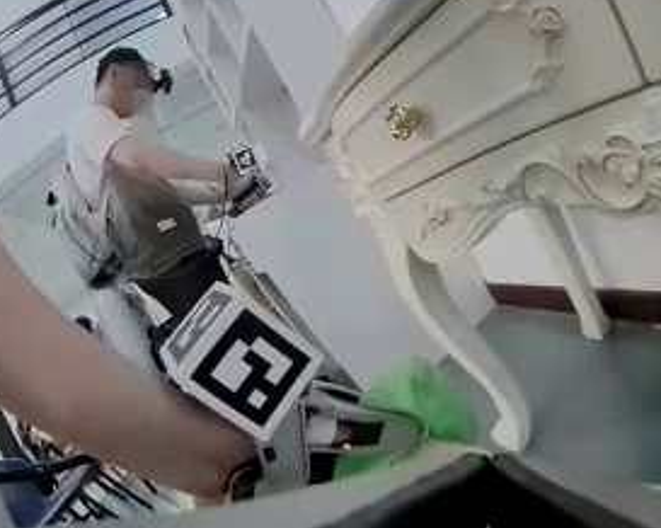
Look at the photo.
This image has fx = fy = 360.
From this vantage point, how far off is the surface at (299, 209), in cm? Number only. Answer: 113.4
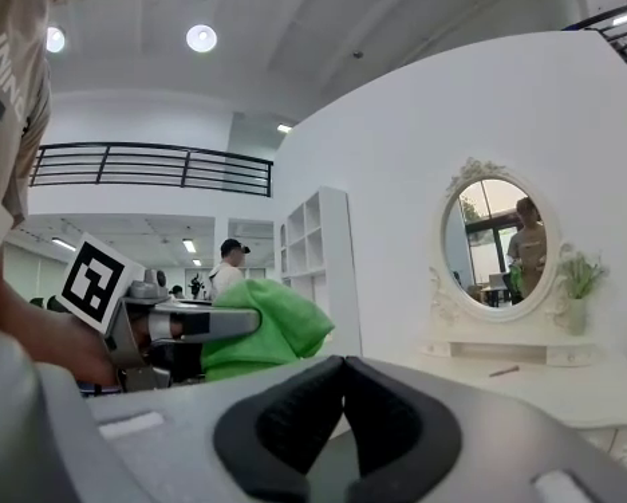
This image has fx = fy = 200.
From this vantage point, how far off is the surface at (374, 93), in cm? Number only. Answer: 138.1
